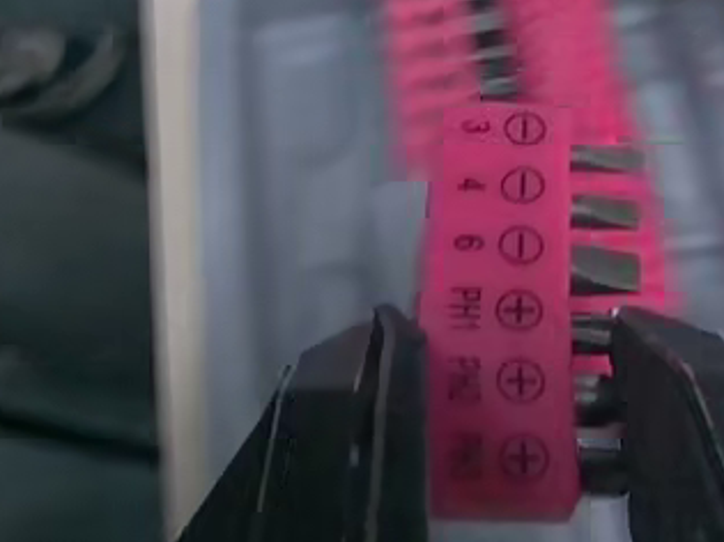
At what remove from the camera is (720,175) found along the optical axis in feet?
0.556

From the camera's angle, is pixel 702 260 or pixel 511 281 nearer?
pixel 511 281

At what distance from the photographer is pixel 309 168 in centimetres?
18.7

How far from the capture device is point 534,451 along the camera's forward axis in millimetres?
90

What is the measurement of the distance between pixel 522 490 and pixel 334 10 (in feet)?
0.447

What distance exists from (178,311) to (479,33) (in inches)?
3.23

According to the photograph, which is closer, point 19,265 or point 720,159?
point 720,159

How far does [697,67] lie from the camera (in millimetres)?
178

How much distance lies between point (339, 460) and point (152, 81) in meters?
0.156

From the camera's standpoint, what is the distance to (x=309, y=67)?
196 mm

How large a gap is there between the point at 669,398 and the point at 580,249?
0.032 meters

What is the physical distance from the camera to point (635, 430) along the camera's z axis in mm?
86

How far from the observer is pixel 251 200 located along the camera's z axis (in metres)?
0.182

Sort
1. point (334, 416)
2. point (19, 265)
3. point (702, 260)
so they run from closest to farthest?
1. point (334, 416)
2. point (702, 260)
3. point (19, 265)

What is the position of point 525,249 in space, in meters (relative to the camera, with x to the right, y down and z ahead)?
(0.018, -0.003, 0.100)

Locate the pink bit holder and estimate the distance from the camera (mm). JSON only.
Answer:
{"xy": [509, 311], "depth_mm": 97}

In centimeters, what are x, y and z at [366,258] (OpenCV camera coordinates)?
(0.1, -0.3, 17.6)

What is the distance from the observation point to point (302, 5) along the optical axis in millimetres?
198
